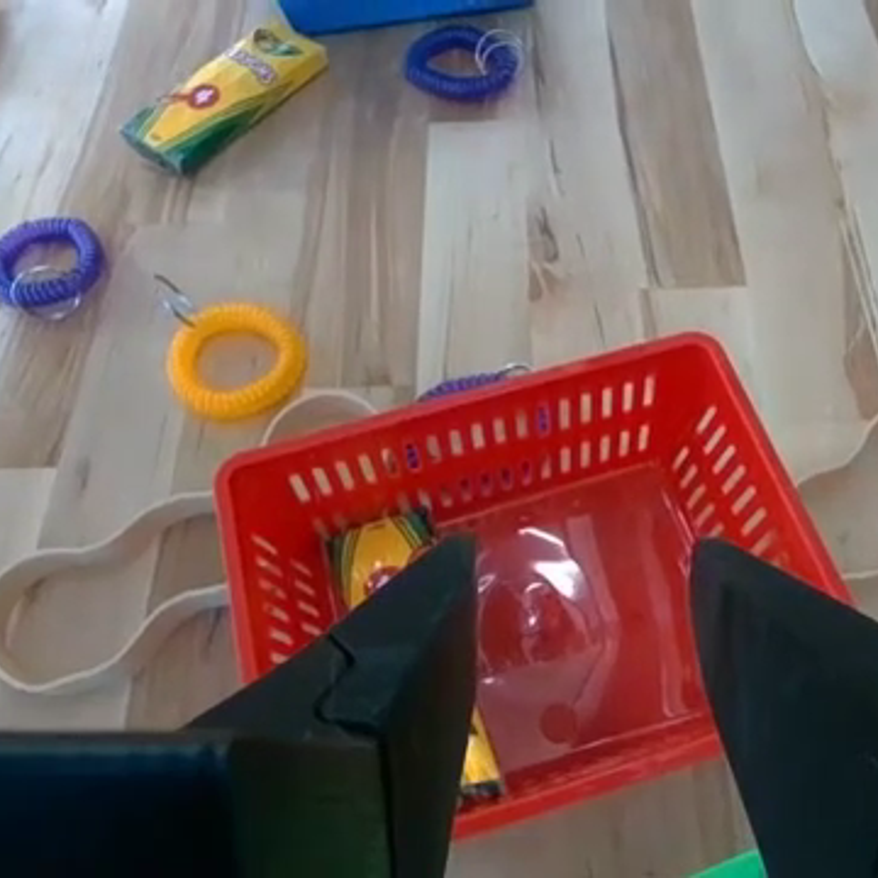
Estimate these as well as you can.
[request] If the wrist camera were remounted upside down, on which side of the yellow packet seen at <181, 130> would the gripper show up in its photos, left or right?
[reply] left
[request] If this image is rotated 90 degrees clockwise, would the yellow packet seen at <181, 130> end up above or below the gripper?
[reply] above
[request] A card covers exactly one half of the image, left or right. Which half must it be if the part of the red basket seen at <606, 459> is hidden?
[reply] right
